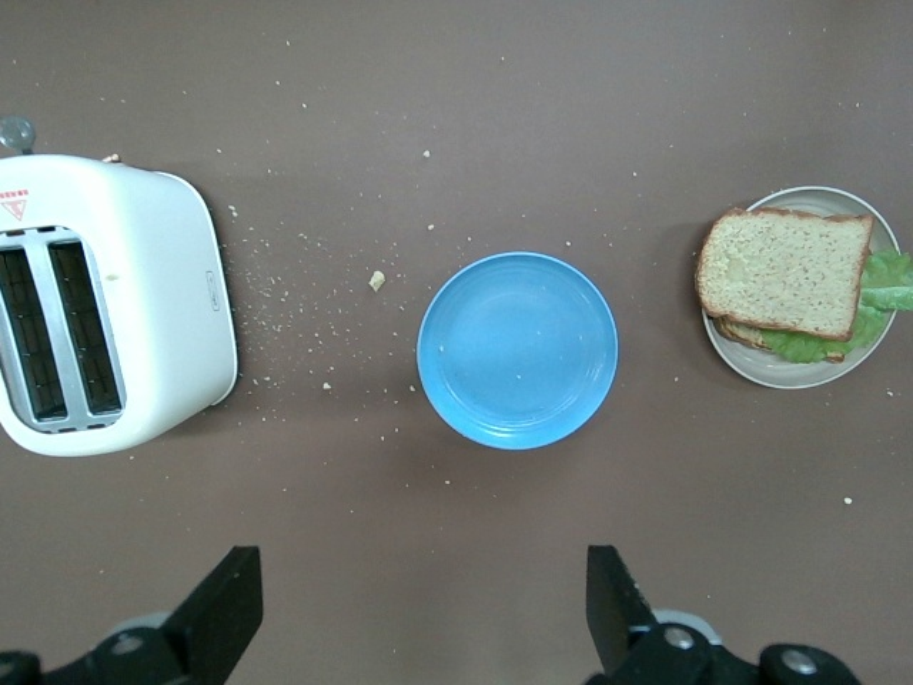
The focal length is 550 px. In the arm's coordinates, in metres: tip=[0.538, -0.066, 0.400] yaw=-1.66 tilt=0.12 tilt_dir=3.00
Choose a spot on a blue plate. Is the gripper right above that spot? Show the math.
Blue plate: pixel (518, 336)
Where the gripper would land: (453, 328)
Offset right in the image ~ 0.065 m
Offset up in the image ~ -0.009 m
Image right, in the arm's axes = (cos(yaw), sin(yaw)) = (cos(-1.66), sin(-1.66)) = (-0.089, -0.996)
Image up, in the arm's axes = (-sin(yaw), cos(yaw)) = (0.996, -0.089)
Move = offset right * image right + offset up * image up = 0.065 * (-0.089, -0.996) + (-0.009) * (0.996, -0.089) = (-0.015, -0.064) m
Target = tip + move = (0.538, -0.066) + (-0.015, -0.064) = (0.523, -0.130) m
Length of the move = sqrt((-0.015)**2 + (-0.064)**2) = 0.066 m
Lined up (within 0.02 m)? 0.066 >= 0.02, so no
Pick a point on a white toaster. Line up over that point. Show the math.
White toaster: pixel (119, 348)
Where the gripper would land: (453, 328)
Offset right in the image ~ -0.238 m
Offset up in the image ~ 0.017 m (measured parallel to the ground, though from here the point appears below the landing spot)
Image right, in the arm's axes = (cos(yaw), sin(yaw)) = (cos(-1.66), sin(-1.66)) = (-0.089, -0.996)
Image up, in the arm's axes = (-sin(yaw), cos(yaw)) = (0.996, -0.089)
Move = offset right * image right + offset up * image up = -0.238 * (-0.089, -0.996) + 0.017 * (0.996, -0.089) = (0.038, 0.236) m
Target = tip + move = (0.538, -0.066) + (0.038, 0.236) = (0.576, 0.170) m
Length of the move = sqrt(0.038**2 + 0.236**2) = 0.239 m
Already lined up (within 0.02 m)? 0.239 >= 0.02, so no
